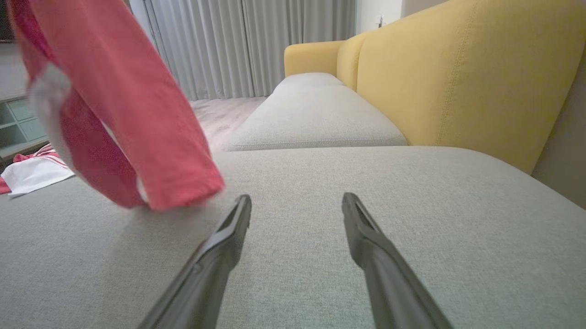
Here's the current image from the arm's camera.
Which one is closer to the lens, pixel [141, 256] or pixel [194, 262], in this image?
pixel [194, 262]
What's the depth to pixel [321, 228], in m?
0.248
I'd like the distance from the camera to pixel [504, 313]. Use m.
0.164
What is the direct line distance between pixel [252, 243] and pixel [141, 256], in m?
0.117
